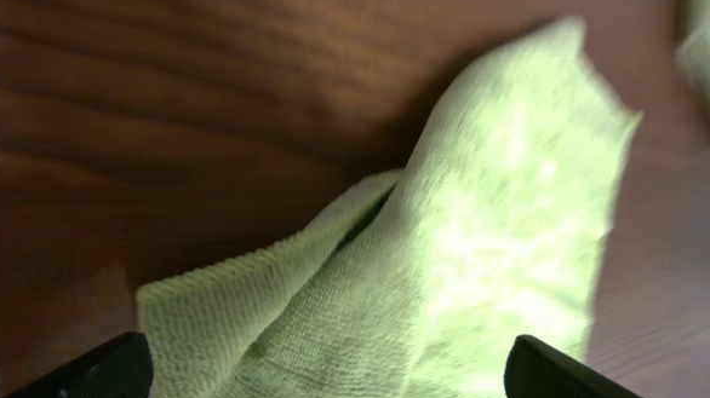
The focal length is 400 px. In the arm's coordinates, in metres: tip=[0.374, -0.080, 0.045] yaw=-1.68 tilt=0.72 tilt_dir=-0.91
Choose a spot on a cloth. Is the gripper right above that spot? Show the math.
Cloth: pixel (342, 330)
Going straight down, the gripper lands at: (265, 323)
Error right in the image ≈ 0.034 m
Error up in the image ≈ -0.008 m
Image right, in the arm's axes = (cos(yaw), sin(yaw)) = (cos(-1.68), sin(-1.68)) = (-0.109, -0.994)
Image up, in the arm's axes = (-sin(yaw), cos(yaw)) = (0.994, -0.109)
Move = error right * image right + error up * image up = 0.034 * (-0.109, -0.994) + (-0.008) * (0.994, -0.109) = (-0.012, -0.033) m
Target = tip + move = (0.374, -0.080) + (-0.012, -0.033) = (0.362, -0.113) m
Length of the move = sqrt((-0.012)^2 + (-0.033)^2) = 0.035 m
Lined up (within 0.02 m)? 0.035 >= 0.02, so no
